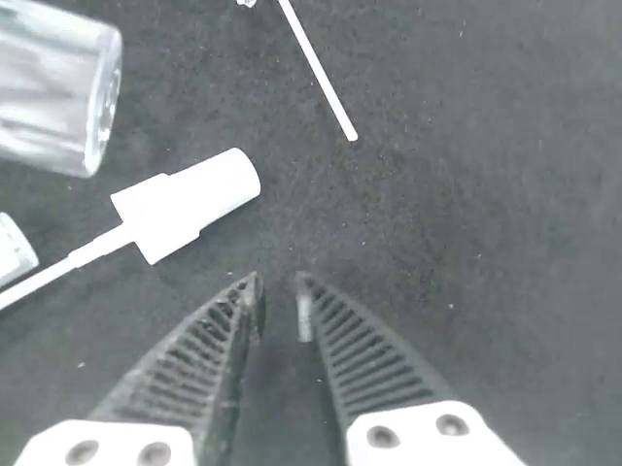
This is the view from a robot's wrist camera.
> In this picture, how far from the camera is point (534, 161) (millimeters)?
around 204 millimeters
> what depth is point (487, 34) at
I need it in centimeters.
around 21.1 centimeters
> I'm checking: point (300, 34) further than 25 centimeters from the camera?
no
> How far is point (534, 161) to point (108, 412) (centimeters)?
around 19.8 centimeters
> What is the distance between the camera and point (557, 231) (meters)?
around 0.200 meters
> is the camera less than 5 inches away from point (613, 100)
no
